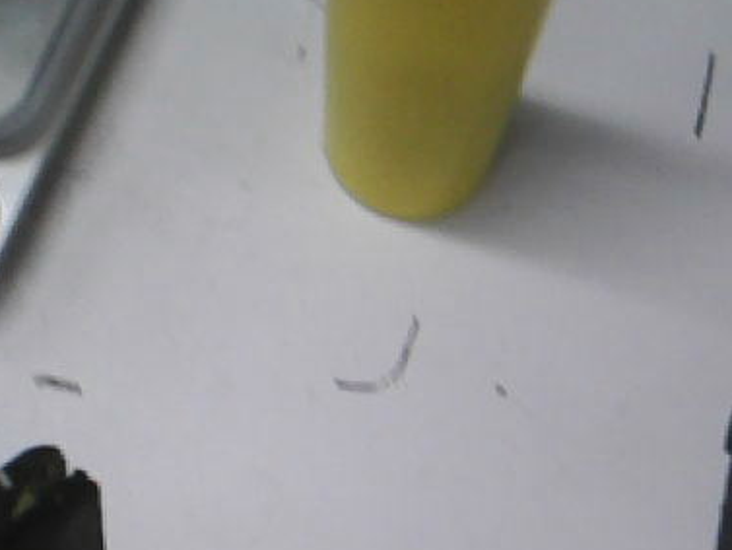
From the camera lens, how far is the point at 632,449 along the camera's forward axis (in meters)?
0.325

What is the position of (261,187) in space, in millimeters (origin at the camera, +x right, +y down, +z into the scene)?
(-38, -32, 349)

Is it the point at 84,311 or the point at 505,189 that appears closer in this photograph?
the point at 84,311

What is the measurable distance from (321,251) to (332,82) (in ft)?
0.225

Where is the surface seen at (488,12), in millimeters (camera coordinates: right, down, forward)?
(30, -64, 233)

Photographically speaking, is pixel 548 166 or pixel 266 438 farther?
pixel 548 166

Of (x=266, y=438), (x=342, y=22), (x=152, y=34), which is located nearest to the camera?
(x=342, y=22)

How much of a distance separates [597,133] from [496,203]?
2.01 inches

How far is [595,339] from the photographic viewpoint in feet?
1.107

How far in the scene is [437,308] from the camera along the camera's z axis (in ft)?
1.108

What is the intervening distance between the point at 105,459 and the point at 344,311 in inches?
3.62

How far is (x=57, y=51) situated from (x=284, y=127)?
0.084m

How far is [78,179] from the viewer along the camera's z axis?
344mm

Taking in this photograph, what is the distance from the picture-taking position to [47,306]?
12.93 inches

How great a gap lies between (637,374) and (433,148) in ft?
0.363

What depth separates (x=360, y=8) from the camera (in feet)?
0.801

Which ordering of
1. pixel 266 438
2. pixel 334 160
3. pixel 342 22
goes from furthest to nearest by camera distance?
1. pixel 334 160
2. pixel 266 438
3. pixel 342 22

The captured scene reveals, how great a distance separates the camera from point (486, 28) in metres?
0.239

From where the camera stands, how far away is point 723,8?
390 millimetres

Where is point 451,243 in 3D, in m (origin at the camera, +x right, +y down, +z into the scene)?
(0.031, -0.011, 0.346)

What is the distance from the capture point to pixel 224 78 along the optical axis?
0.363m

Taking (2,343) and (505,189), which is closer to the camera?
(2,343)

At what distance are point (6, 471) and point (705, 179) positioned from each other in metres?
0.312
